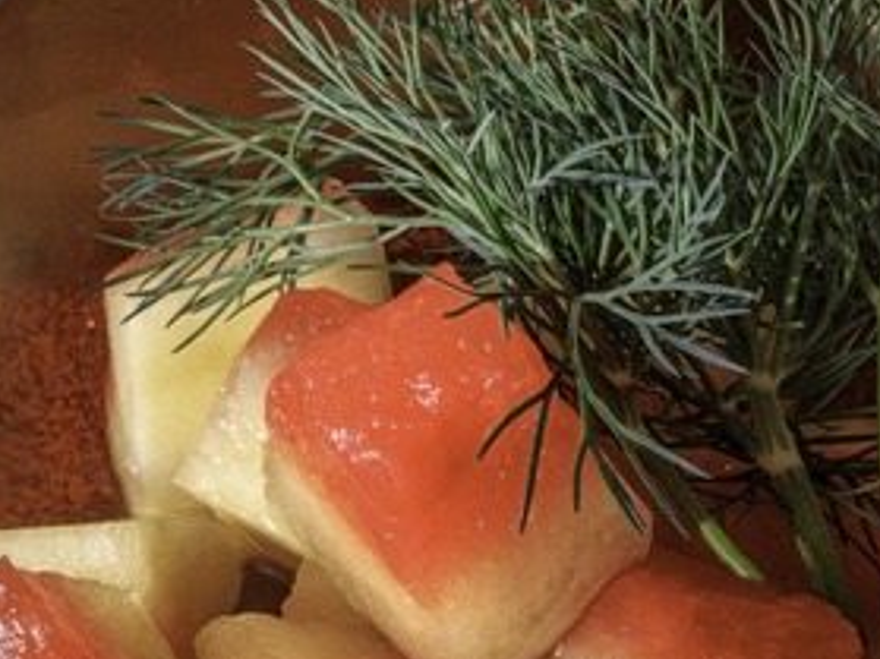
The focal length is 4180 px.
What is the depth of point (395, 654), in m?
0.416
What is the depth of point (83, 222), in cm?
45.7
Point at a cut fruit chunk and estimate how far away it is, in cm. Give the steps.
Pixel: (446, 484)
Edges: (351, 323), (540, 654)
Size in the image = sqrt((540 - 351)^2 + (654 - 323)^2) = 381 px
Actual size ≈ 3.8 cm
Distance from the camera = focal length * actual size / size in the image = 4180 * 3.8 / 381 = 41.7 cm
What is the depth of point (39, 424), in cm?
45.3
